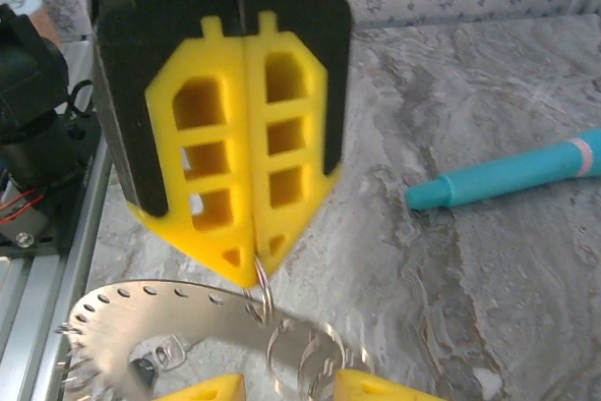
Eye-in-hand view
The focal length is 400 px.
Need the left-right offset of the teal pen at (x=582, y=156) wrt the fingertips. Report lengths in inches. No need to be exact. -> Roughly 11 in to the right.
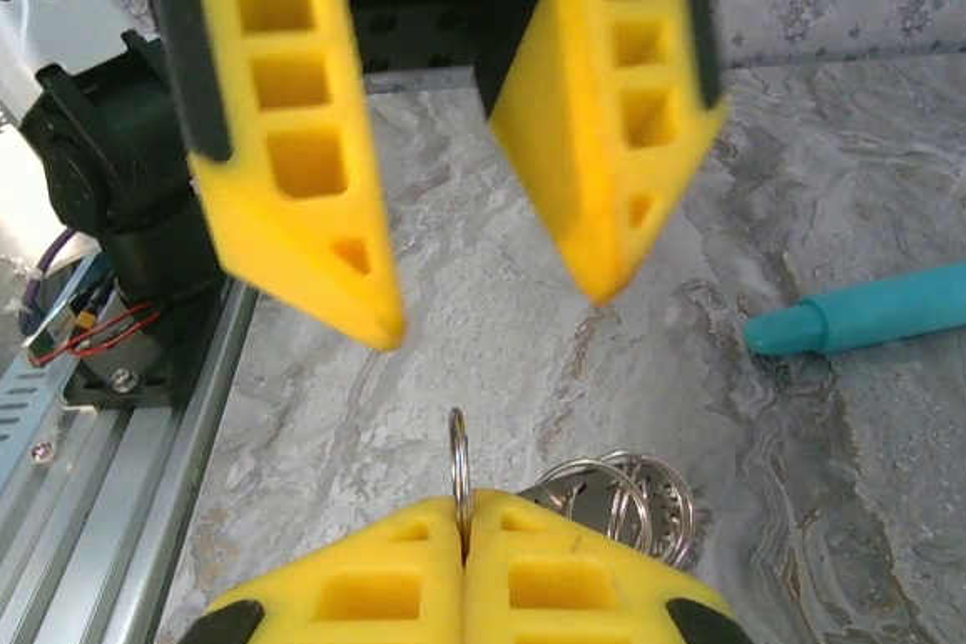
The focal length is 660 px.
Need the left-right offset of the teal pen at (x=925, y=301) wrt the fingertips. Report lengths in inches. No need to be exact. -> Roughly 10 in to the right.
